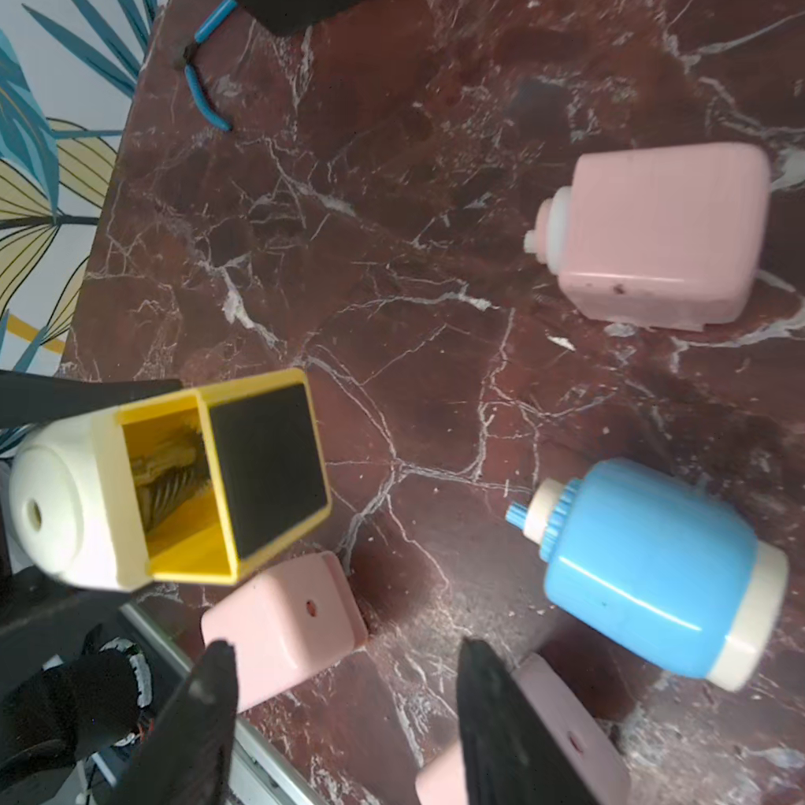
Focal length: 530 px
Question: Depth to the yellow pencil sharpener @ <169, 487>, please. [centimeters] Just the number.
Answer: 17.5

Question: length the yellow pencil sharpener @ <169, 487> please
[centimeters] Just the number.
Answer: 9.3

